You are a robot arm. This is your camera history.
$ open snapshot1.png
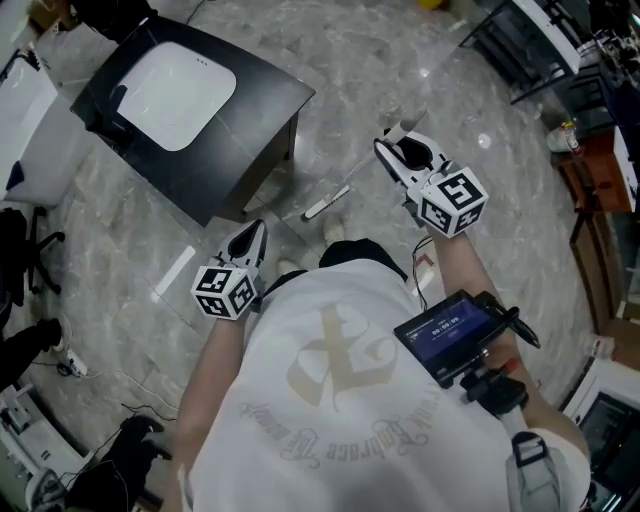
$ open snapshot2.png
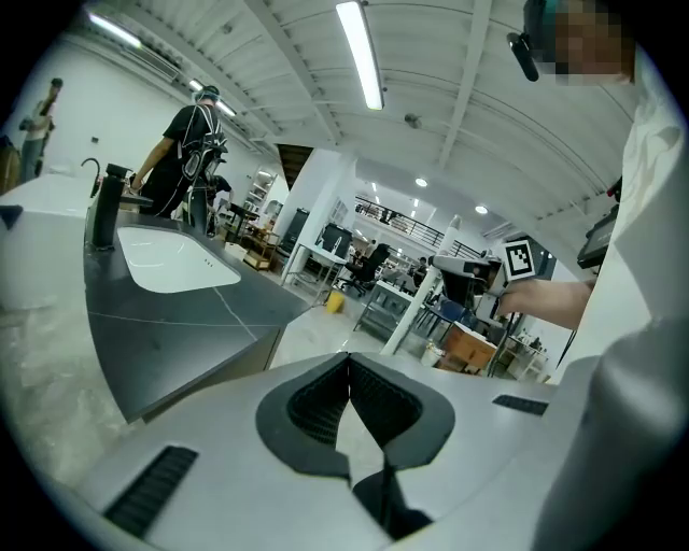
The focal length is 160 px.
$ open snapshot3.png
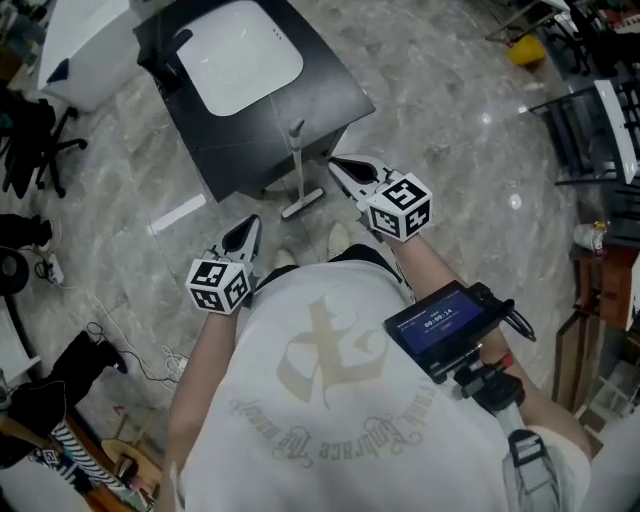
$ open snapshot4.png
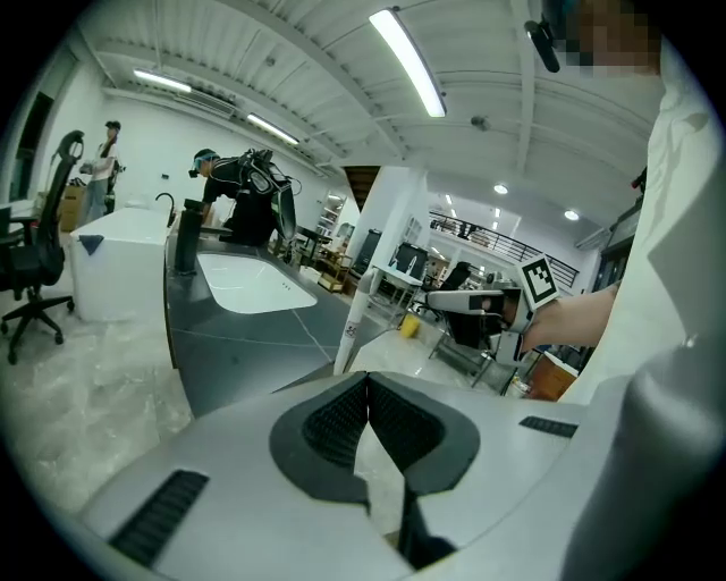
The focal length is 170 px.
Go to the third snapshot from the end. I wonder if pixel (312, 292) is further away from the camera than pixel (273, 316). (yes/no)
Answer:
Yes
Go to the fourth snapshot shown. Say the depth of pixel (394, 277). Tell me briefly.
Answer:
Maybe 8.0 feet.
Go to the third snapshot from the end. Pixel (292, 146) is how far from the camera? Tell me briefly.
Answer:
Approximately 10.6 feet.
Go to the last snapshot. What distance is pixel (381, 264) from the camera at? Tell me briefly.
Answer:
Roughly 8.9 feet from the viewpoint.
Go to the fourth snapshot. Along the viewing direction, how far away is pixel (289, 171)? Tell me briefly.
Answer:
12.3 feet.
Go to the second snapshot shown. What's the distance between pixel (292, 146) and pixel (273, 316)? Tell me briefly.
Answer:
About 14.6 feet, straight-line.
